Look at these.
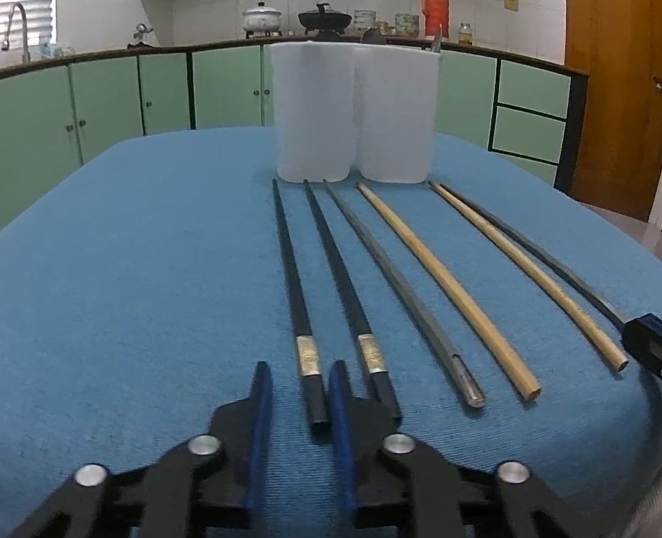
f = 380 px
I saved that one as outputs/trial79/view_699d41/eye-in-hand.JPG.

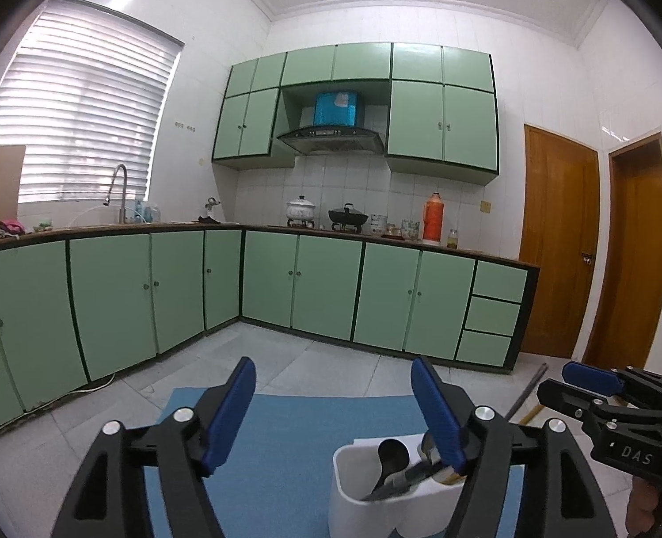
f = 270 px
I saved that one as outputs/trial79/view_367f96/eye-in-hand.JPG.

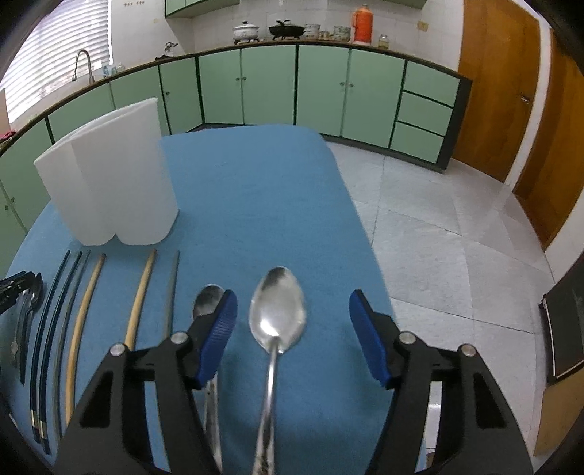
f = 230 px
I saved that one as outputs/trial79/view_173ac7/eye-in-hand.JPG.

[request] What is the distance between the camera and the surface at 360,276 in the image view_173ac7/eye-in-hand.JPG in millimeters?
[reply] 168
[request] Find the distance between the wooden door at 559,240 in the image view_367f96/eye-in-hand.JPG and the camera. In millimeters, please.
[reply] 1731
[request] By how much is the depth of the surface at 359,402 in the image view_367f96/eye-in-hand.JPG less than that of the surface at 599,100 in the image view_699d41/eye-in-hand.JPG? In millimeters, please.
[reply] 1289
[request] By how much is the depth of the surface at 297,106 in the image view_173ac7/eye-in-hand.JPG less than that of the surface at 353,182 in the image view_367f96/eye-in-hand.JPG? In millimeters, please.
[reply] 798
